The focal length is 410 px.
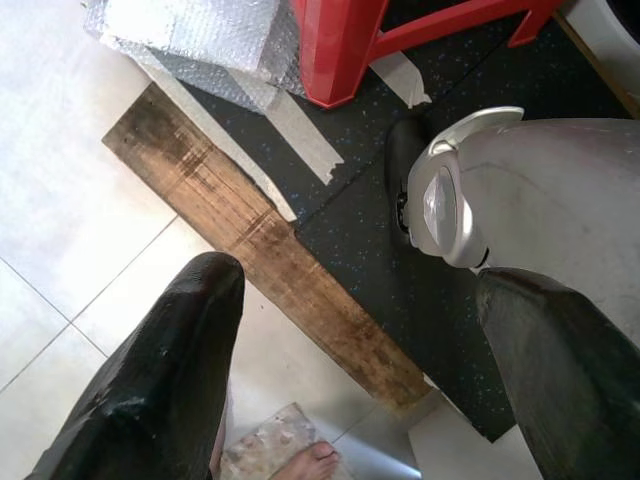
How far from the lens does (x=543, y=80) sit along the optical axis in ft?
1.911

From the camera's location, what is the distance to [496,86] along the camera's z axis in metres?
0.586

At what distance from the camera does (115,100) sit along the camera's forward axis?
2.263 feet

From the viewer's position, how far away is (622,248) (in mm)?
119

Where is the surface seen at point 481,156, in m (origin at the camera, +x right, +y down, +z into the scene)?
(0.085, -0.046, 0.218)

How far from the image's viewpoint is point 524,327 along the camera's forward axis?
3.15 inches

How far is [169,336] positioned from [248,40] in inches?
19.65

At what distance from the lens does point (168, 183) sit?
647mm

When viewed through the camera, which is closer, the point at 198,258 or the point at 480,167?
the point at 198,258

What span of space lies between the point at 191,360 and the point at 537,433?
65 millimetres

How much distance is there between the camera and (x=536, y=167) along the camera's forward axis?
16.5 centimetres

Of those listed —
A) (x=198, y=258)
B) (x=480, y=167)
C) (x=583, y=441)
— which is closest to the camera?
(x=583, y=441)

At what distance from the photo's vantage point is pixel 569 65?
22.82 inches

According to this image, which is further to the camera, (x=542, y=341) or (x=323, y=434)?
(x=323, y=434)

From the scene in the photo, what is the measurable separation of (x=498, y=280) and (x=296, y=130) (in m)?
0.542

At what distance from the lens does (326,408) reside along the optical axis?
2.675ft

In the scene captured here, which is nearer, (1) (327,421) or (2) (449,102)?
(2) (449,102)

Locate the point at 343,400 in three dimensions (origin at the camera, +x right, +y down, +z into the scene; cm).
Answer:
(3.5, 32.3, 81.2)

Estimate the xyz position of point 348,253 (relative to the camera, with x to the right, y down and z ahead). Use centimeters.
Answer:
(3.5, 2.0, 63.1)

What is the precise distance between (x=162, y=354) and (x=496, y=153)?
18.8cm

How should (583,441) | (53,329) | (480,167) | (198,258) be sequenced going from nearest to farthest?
(583,441), (198,258), (480,167), (53,329)

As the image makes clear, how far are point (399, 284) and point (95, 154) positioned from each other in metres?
0.572

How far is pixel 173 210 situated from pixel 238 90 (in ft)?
0.748
